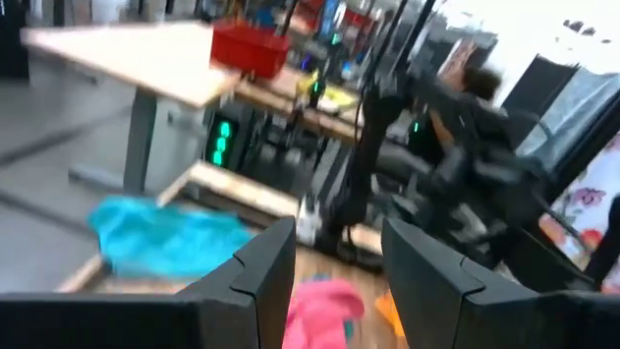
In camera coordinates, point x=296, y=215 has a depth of 85 centimeters.
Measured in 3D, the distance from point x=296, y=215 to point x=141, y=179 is 137 centimeters.
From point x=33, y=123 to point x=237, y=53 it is 155 centimeters.
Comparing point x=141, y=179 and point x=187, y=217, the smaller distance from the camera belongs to point x=187, y=217.
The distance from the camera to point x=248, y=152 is 239 centimeters.
